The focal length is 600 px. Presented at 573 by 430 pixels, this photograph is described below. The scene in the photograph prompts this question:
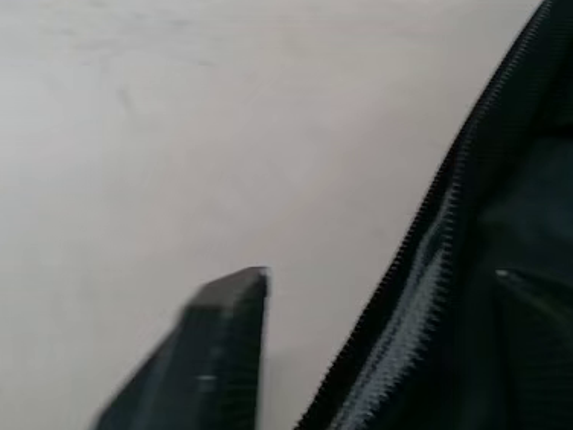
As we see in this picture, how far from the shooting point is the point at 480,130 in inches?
4.40

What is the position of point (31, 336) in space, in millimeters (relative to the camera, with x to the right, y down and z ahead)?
(-46, 22, 110)

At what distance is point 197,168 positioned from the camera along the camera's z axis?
142 millimetres

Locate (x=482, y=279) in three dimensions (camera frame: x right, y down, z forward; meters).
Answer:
(0.033, 0.011, 0.099)

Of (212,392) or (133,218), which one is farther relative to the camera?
(133,218)

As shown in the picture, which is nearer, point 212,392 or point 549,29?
point 212,392

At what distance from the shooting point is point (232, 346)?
7.2 centimetres

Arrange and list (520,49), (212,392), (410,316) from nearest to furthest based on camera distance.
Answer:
(212,392)
(410,316)
(520,49)

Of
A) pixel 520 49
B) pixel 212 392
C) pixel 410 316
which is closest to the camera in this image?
pixel 212 392

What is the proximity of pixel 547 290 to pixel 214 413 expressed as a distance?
0.06 meters

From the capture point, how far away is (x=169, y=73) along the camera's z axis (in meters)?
0.16

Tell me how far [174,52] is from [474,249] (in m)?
0.10

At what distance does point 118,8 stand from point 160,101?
0.130ft

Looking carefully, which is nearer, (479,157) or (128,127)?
(479,157)

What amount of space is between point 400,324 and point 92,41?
0.386ft

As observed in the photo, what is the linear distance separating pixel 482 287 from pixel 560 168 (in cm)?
3.1

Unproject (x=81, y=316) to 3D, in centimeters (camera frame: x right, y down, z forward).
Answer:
(-3.8, 1.9, 11.4)

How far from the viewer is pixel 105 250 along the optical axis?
124 mm

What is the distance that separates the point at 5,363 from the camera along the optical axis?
106 millimetres

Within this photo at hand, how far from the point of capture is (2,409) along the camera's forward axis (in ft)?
0.33

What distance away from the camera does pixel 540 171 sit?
0.11 meters

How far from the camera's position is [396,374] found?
0.09 meters
